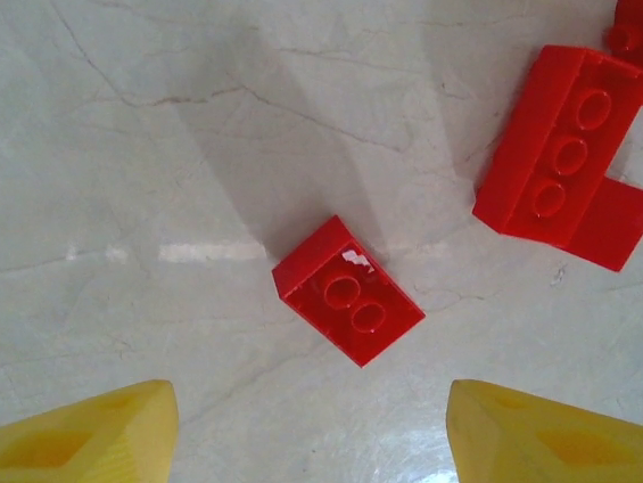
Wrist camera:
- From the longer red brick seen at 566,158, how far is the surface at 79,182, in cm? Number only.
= 16.2
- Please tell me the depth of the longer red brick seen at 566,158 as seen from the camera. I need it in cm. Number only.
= 15.5
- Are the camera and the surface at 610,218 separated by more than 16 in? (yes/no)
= no
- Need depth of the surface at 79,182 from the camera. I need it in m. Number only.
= 0.138
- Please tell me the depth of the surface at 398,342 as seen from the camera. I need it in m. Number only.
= 0.201
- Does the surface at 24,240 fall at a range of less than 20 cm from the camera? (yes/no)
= yes
